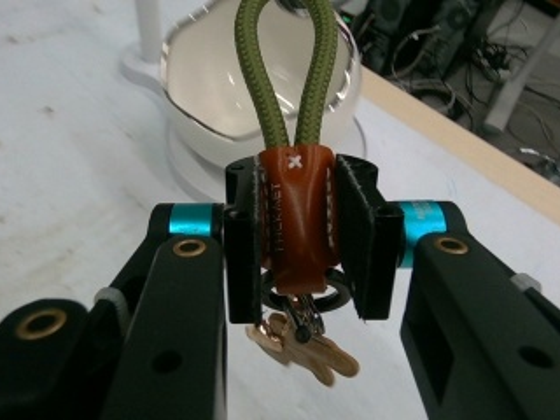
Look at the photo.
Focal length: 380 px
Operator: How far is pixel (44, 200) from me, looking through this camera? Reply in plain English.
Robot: Judging by eye, pixel (44, 200) is 0.260 m from the camera.
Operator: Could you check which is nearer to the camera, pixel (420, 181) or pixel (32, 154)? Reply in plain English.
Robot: The nearer to the camera, of pixel (420, 181) and pixel (32, 154), is pixel (32, 154).
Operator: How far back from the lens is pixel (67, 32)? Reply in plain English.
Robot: From where the picture was taken, pixel (67, 32) is about 0.388 m away.
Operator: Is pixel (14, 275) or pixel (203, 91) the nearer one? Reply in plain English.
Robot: In this photo, of pixel (14, 275) and pixel (203, 91), the one closer to the camera is pixel (14, 275).
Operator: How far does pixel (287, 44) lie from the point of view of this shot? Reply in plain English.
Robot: The depth at pixel (287, 44) is 0.277 m.
